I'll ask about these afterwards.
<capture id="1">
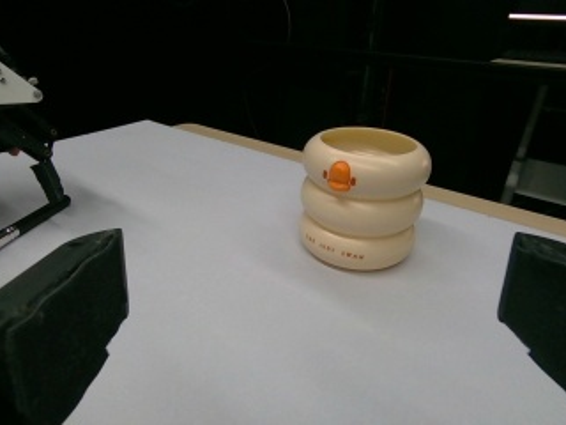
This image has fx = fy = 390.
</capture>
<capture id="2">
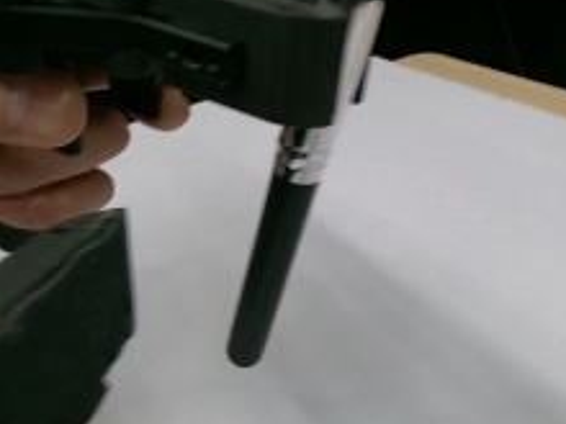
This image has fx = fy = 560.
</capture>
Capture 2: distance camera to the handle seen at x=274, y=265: 5.7 inches
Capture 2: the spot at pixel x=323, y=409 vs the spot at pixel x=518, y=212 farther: the spot at pixel x=518, y=212
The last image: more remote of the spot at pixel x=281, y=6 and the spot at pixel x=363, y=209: the spot at pixel x=363, y=209
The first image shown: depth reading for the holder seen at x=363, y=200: 11.3 inches
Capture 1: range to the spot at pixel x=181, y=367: 8.9 inches
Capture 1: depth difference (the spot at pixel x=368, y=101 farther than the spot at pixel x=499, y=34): 24.8 inches
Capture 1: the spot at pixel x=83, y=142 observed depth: 23.5 inches
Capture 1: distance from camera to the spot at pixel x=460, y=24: 55.9 inches
